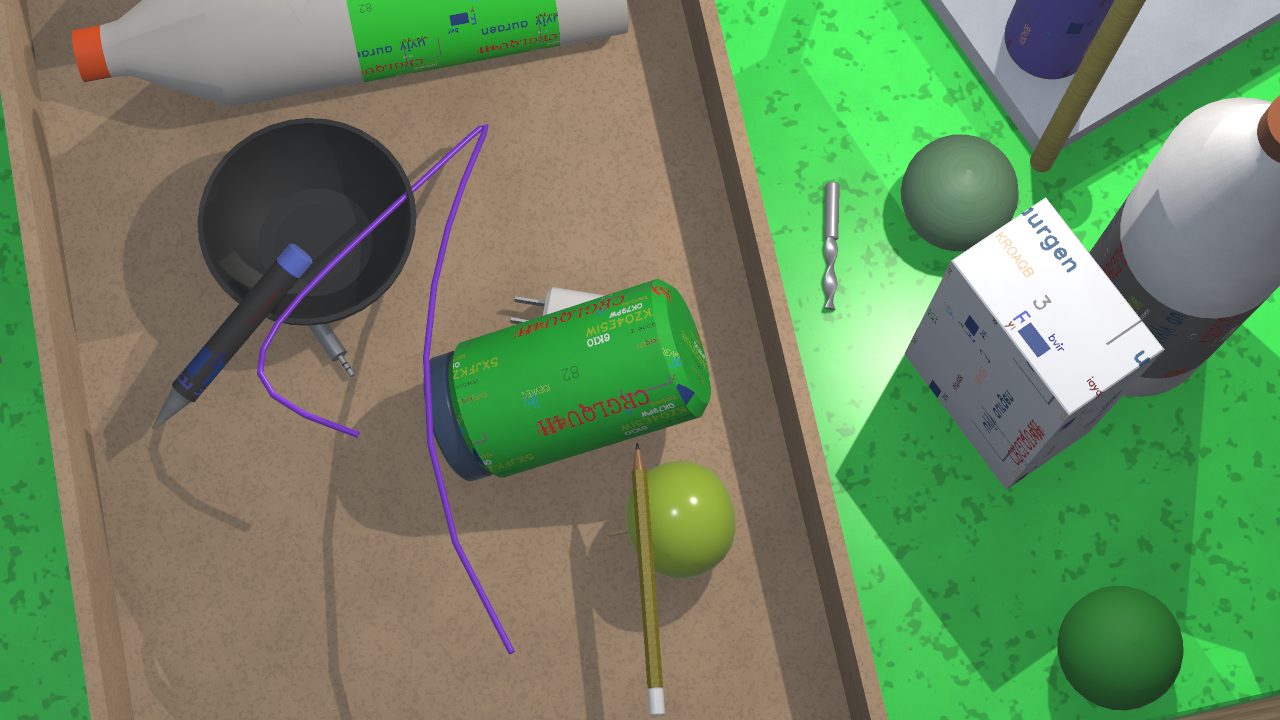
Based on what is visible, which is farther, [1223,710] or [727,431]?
[1223,710]

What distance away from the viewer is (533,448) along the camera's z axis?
117.0 cm

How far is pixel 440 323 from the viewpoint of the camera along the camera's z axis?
49.52 inches

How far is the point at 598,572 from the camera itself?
48.05 inches

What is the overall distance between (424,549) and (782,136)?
322 millimetres

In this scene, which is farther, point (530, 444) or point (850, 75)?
point (850, 75)

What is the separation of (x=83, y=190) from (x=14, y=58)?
0.09 metres

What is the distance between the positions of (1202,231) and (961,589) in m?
0.28

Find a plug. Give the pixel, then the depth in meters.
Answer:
(331, 345), 1.242 meters

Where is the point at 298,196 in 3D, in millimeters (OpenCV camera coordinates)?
(-198, -95, 1269)

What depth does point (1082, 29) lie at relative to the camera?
121.9 cm

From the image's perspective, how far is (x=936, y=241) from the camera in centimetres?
124.4

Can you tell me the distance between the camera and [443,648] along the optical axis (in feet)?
3.96

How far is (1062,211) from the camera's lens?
4.225 ft

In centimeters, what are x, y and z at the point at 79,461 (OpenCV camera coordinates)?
(-30.2, 5.5, 118.3)

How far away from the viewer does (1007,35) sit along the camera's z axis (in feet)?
4.21

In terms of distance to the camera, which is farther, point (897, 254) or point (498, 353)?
point (897, 254)

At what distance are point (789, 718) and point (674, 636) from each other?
0.08m
